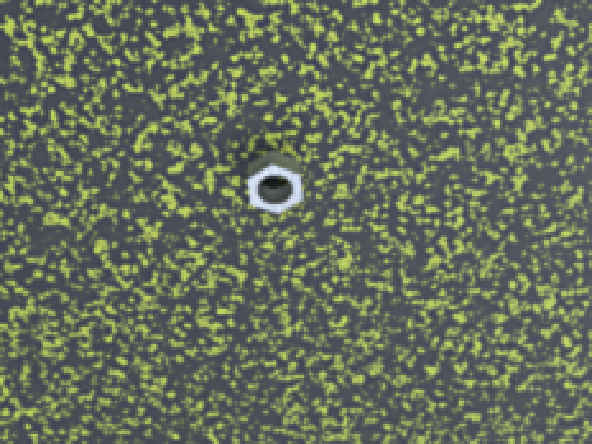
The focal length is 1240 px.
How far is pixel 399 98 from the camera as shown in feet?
0.731

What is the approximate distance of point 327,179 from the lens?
233 millimetres

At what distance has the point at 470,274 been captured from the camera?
24.8 cm

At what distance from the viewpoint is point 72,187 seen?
23.2cm

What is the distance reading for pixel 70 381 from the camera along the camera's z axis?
0.862 ft

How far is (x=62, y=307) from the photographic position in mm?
250

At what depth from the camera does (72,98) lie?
22.1cm

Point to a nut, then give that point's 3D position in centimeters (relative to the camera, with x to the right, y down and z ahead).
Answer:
(281, 195), at (-0.3, -0.5, 23.2)
